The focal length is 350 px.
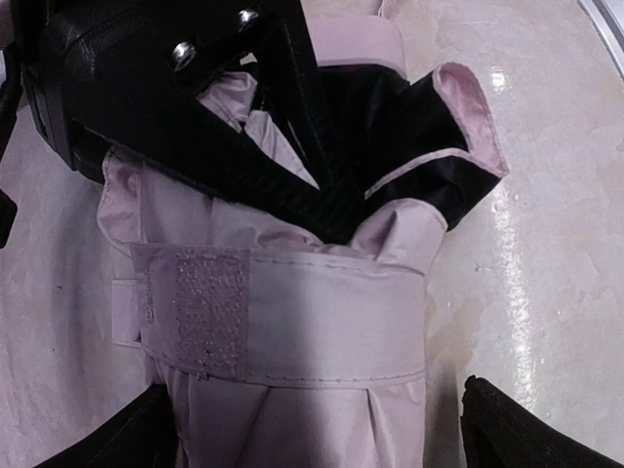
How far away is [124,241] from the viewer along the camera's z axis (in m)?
0.089

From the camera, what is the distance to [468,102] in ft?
0.272

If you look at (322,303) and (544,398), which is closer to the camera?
(322,303)

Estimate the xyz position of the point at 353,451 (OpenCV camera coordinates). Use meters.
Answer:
(0.009, 0.050, 0.068)

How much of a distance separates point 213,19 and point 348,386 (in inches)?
3.47

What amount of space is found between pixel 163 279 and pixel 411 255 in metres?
0.060

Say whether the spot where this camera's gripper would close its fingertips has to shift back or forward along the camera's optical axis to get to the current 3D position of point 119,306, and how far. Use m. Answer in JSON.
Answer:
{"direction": "forward", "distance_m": 0.044}

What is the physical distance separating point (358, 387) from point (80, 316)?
0.147 m

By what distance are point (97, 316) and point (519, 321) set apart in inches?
7.08

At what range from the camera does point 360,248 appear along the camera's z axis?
83 millimetres

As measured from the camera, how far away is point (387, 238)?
0.080m

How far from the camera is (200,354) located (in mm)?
73

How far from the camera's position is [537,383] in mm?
97

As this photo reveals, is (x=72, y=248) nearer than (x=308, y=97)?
No

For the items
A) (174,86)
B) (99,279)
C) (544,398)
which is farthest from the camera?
(99,279)

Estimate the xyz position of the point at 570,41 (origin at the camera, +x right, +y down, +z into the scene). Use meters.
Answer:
(0.117, -0.088, 0.108)

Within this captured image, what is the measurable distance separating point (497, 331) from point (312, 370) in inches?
2.82

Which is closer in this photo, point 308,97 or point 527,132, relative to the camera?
point 308,97

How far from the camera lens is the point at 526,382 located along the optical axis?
9.8cm

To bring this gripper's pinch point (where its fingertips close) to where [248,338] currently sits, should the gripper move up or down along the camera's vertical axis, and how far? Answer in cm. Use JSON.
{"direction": "up", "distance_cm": 2.8}

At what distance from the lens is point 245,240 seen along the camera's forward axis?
7.7 centimetres

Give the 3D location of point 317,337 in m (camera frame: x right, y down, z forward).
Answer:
(0.001, 0.022, 0.072)

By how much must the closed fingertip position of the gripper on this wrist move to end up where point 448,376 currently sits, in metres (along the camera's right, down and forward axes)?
(0.045, -0.002, 0.011)

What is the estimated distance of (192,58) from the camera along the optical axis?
0.066m

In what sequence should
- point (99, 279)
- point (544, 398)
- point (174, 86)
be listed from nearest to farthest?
point (174, 86), point (544, 398), point (99, 279)

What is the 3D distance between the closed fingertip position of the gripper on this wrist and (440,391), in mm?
44

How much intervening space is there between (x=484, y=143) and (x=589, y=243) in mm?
64
